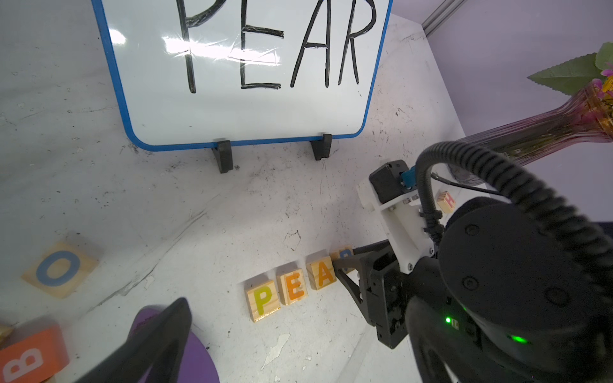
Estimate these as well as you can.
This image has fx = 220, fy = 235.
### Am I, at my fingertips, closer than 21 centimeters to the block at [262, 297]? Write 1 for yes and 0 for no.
1

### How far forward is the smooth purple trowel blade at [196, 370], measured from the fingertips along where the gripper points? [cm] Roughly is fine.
3 centimeters.

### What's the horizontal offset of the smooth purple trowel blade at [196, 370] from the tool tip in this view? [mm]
Left by 85 millimeters.

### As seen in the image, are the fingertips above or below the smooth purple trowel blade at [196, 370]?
Above.

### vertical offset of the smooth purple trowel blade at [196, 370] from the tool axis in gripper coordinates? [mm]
Down by 114 millimeters.

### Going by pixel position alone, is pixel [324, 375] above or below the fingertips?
Below.

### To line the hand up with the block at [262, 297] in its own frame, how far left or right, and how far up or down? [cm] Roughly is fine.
Left by 4 centimeters, down by 11 centimeters.

